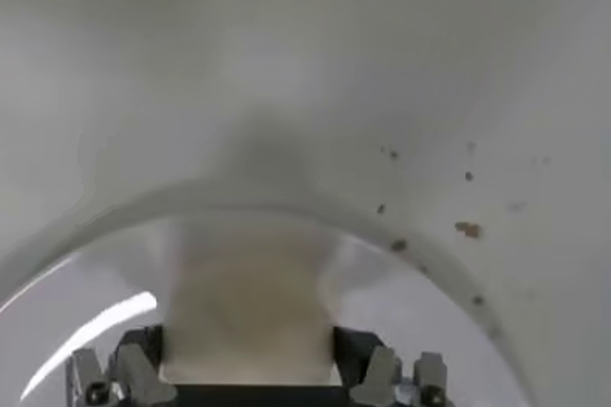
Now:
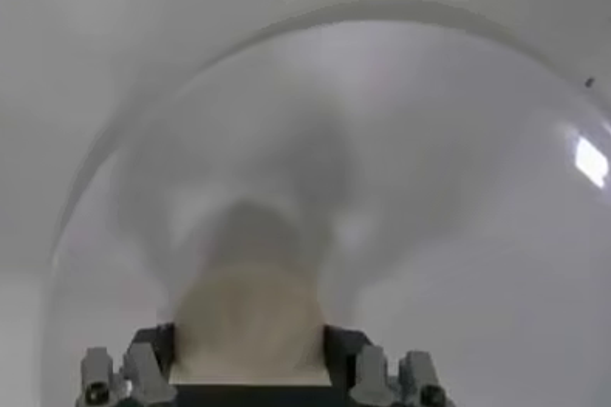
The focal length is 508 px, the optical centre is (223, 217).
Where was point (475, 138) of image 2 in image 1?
[280, 293]
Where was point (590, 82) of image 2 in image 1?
[381, 209]
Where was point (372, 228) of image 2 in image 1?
hidden
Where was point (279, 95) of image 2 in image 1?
[83, 302]
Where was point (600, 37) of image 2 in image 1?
[378, 168]
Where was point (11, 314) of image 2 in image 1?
out of view
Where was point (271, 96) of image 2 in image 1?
[76, 305]
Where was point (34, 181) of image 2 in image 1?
out of view
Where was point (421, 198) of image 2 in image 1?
[248, 360]
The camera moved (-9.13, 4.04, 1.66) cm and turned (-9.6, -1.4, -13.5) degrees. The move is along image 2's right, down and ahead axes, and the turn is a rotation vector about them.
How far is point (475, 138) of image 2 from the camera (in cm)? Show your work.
In image 1: (280, 293)
Lens distortion: small
Corrected for the turn = (280, 293) rotated by (9.6, 1.4, 13.5) degrees = (282, 221)
Parallax in x = 282 − 475 = -193 px
Pixels from centre = 282 − 223 = 59 px
Depth = (focal length × move right − pixels from centre × move ahead) / parallax = (508 × (-9.13) − 59 × 1.66) / (-193) = (-4638.04 − 97.94) / (-193) = -4735.98 / (-193) = 24.5 cm
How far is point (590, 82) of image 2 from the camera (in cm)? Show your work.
In image 1: (381, 209)
Lens distortion: small
Corrected for the turn = (381, 209) rotated by (9.6, 1.4, 13.5) degrees = (404, 163)
Parallax in x = 404 − 590 = -186 px
Pixels from centre = 404 − 223 = 181 px
Depth = (focal length × move right − pixels from centre × move ahead) / parallax = (508 × (-9.13) − 181 × 1.66) / (-186) = (-4638.04 − 300.46) / (-186) = -4938.5 / (-186) = 26.6 cm
